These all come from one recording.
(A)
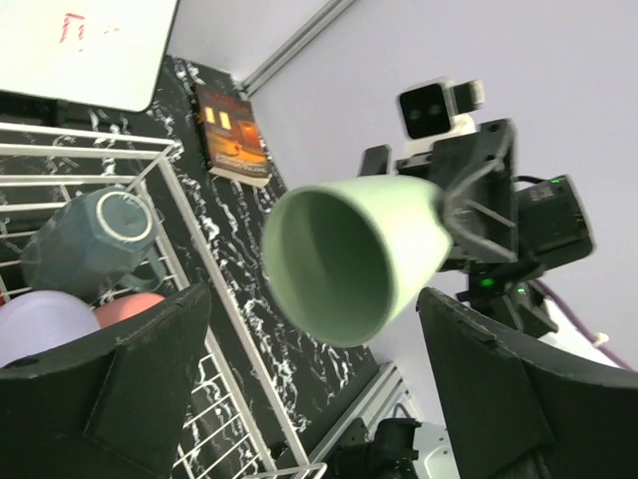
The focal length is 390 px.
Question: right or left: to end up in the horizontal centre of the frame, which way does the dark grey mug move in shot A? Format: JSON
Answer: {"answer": "right"}

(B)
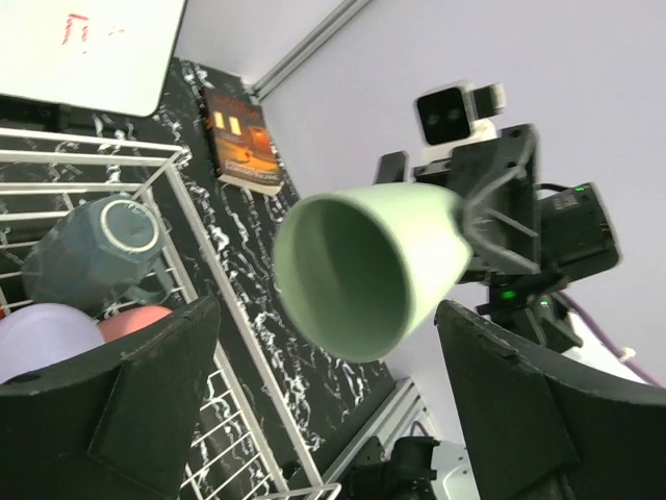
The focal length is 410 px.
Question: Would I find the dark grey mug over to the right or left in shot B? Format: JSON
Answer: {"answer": "left"}

